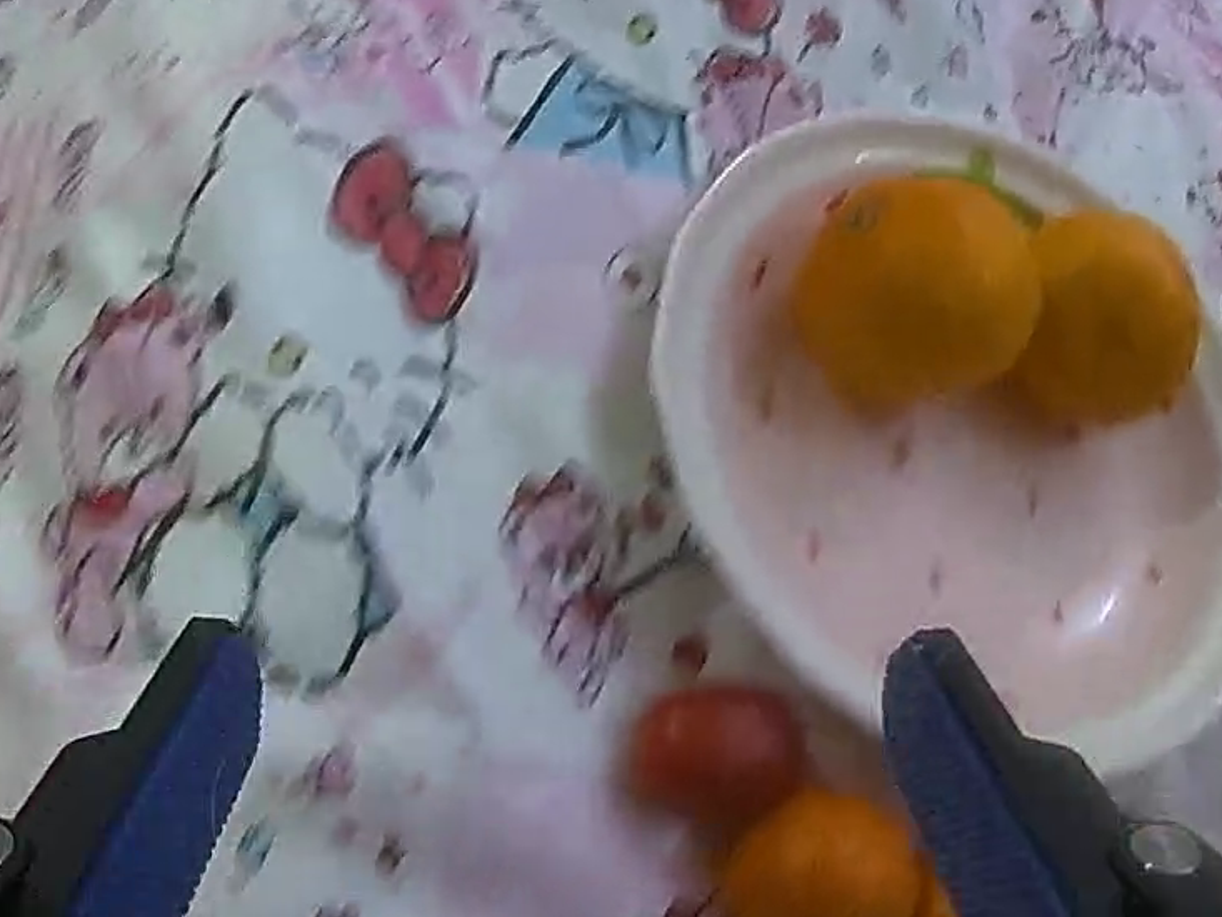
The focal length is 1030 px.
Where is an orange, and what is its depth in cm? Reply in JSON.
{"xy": [917, 292], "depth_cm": 23.7}
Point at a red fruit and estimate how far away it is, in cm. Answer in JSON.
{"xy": [714, 759], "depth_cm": 20.5}
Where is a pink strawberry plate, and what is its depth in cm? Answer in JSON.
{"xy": [1104, 571], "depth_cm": 26.4}
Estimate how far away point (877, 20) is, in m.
0.327
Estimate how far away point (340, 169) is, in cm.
24.6
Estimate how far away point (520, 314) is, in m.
0.253
